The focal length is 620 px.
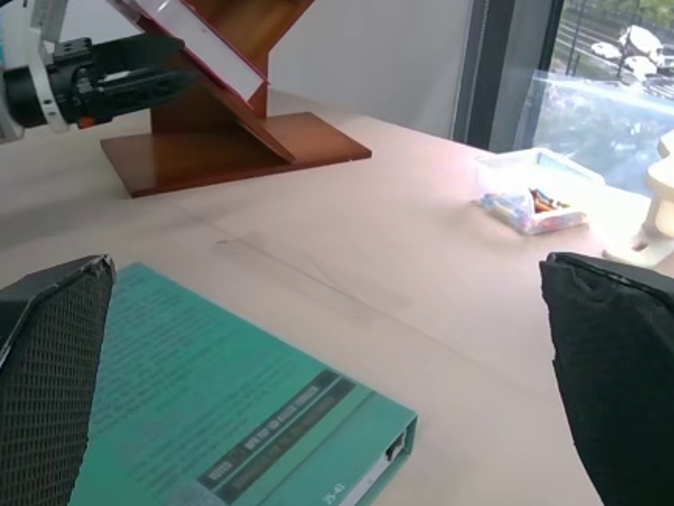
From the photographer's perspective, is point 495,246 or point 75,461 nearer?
point 75,461

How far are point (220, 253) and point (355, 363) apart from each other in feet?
0.54

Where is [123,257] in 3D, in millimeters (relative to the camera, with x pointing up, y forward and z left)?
(-4, 492, 175)

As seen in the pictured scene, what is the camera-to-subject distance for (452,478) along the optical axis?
33.3 centimetres

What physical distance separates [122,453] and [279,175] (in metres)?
0.40

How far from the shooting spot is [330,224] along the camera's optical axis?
1.837 ft

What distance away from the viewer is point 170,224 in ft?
1.78

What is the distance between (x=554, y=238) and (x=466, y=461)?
27.7 cm

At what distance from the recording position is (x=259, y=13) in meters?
0.67

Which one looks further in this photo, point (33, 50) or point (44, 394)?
point (33, 50)

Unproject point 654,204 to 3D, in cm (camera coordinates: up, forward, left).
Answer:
(4.1, 54.2, -26.3)

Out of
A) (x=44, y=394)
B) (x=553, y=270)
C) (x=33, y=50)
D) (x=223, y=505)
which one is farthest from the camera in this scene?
(x=33, y=50)

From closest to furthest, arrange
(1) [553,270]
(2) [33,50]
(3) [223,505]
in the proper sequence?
(1) [553,270], (3) [223,505], (2) [33,50]

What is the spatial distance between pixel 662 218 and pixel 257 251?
0.34 metres

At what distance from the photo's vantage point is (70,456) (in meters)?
0.08

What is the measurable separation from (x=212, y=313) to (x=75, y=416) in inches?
13.29

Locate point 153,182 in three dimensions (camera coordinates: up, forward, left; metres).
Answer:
(0.071, 0.603, 0.185)

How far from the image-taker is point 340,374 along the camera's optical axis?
371 millimetres

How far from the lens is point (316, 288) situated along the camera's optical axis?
0.47m

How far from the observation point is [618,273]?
0.288ft

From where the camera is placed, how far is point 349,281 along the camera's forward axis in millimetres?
484

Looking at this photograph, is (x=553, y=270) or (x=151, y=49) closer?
(x=553, y=270)
